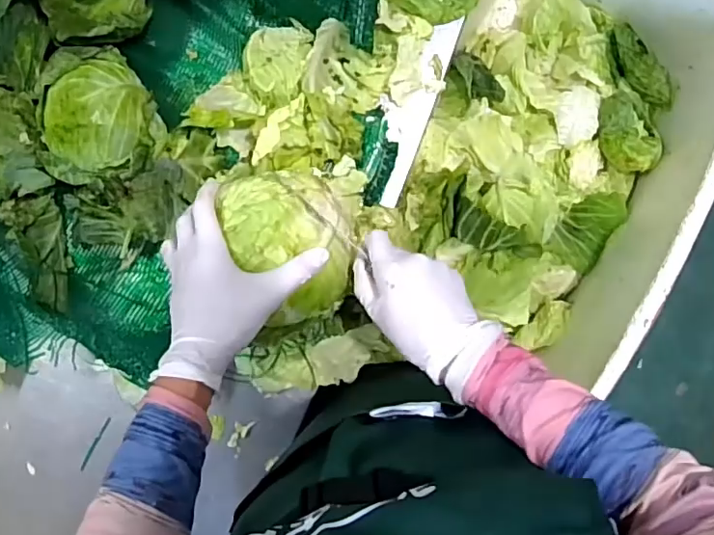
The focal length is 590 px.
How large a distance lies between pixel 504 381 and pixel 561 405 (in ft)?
0.148

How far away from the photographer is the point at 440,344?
431 mm

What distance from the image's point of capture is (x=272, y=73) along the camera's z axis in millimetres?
557

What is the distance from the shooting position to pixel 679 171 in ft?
2.573

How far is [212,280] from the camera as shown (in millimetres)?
438

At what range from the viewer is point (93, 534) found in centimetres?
34.3

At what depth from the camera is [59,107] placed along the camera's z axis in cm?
50.1

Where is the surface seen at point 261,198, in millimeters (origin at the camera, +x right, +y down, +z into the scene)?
(-76, -54, 463)

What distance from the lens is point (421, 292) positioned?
1.467 ft

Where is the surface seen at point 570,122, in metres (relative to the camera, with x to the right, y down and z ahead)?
(0.348, -0.222, 0.892)

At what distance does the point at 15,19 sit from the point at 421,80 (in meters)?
0.439

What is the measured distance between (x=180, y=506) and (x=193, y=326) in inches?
5.34

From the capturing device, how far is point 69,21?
505mm

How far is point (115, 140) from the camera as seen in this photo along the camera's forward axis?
513 millimetres

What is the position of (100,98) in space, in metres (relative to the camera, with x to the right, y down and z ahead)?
(-0.234, -0.150, 0.489)
